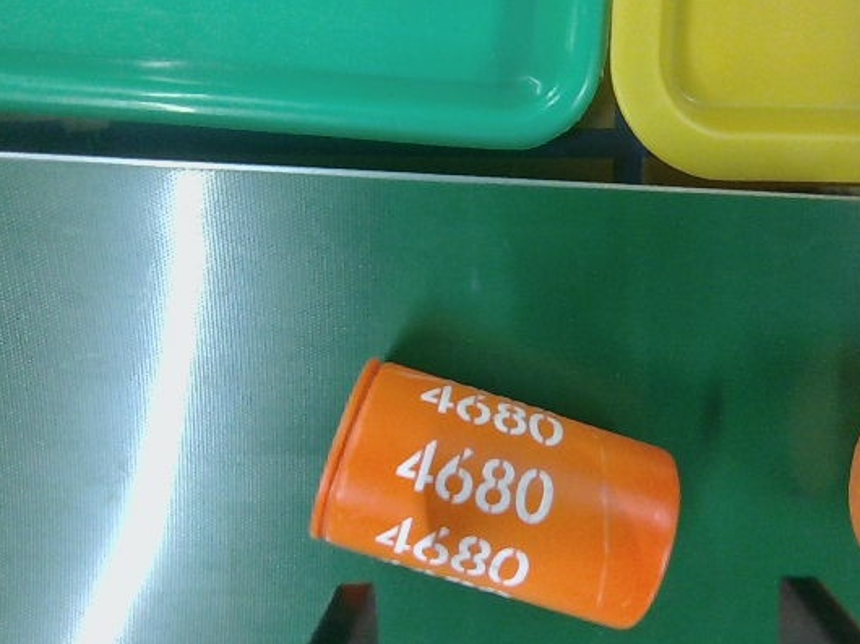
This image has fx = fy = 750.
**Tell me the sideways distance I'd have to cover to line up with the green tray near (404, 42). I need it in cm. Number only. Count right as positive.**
-4.9

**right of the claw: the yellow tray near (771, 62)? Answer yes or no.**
yes

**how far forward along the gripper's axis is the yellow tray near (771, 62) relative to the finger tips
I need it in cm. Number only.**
10.6

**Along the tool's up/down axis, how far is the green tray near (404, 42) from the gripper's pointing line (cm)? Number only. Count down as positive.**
-14.2

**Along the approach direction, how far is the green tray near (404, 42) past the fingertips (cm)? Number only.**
10.2

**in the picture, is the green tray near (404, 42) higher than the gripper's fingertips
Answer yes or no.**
yes

